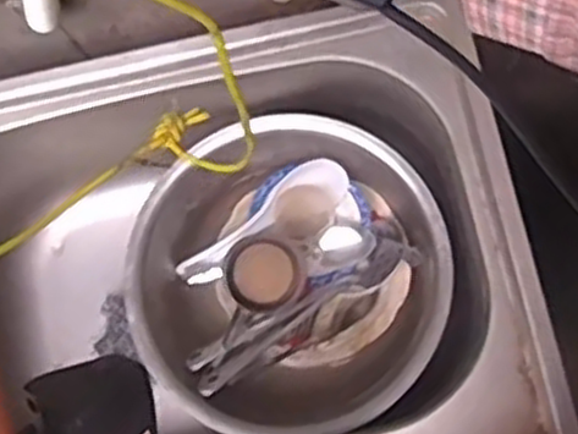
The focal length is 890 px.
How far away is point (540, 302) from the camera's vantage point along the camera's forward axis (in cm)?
65.7

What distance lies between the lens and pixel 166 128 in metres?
0.514

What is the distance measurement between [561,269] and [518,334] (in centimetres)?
80.1

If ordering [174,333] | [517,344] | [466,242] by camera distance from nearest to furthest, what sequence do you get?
[517,344]
[466,242]
[174,333]

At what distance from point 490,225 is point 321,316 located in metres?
0.222

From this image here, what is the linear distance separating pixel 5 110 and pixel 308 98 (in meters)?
0.250

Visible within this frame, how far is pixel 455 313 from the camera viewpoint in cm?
75.7

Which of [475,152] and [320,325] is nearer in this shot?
[475,152]

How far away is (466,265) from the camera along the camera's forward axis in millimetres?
757

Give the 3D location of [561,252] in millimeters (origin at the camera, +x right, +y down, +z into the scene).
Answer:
(445, 58, 1417)

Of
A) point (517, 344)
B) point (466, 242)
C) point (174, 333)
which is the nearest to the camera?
point (517, 344)

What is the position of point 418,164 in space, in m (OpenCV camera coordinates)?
(0.114, -0.046, 0.774)

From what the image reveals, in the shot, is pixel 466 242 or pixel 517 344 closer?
pixel 517 344

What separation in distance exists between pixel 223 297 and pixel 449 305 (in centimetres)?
21.7

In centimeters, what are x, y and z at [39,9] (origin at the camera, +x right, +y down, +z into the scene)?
(-18.8, -15.8, 69.2)

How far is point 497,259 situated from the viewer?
684 millimetres

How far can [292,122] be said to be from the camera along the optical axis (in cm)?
80.3

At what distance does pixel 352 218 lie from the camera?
831mm

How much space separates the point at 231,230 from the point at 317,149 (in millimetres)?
114

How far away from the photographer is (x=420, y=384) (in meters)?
0.755

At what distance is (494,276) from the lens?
68.5 centimetres

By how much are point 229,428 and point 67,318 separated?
237mm

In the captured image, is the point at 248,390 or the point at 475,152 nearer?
the point at 475,152
